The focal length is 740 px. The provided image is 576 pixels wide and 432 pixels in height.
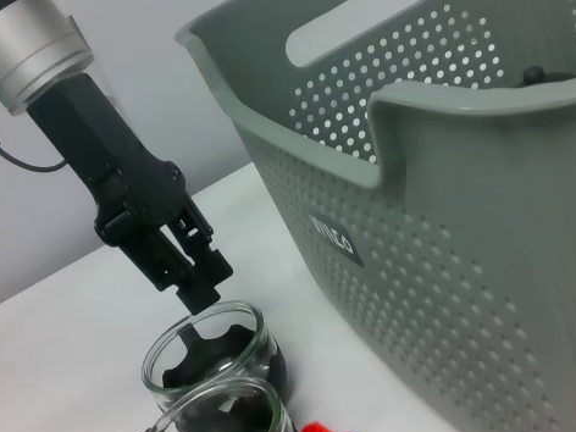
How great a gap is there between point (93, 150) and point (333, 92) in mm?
184

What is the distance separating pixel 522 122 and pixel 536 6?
374 mm

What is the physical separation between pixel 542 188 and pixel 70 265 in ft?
2.039

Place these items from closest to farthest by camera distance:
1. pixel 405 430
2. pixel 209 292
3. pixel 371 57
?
1. pixel 405 430
2. pixel 209 292
3. pixel 371 57

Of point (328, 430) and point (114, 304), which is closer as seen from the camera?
point (328, 430)

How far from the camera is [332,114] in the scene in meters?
0.508

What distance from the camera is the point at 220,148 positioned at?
780mm

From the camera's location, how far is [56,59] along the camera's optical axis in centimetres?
37.5

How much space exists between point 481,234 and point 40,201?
2.016 ft

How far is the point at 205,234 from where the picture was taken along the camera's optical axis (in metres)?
0.431

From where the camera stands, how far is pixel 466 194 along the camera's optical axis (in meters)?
0.204

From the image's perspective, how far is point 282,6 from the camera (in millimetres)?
476

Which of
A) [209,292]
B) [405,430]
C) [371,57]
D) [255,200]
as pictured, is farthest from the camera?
[255,200]

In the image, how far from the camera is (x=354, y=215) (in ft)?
0.965

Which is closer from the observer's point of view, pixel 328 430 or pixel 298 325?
pixel 328 430

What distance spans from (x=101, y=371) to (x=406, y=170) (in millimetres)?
378

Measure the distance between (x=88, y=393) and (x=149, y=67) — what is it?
0.341 m

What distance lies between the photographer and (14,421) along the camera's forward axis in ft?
1.738

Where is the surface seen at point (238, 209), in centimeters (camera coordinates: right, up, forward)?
(-4.5, 0.6, 67.7)

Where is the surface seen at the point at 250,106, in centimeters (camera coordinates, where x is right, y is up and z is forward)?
(-2.4, 7.1, 47.8)

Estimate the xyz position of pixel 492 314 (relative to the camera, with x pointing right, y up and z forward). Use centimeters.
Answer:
(6.5, -3.1, 24.0)

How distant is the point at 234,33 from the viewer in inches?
18.31

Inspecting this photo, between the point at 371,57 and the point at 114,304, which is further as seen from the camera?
the point at 114,304
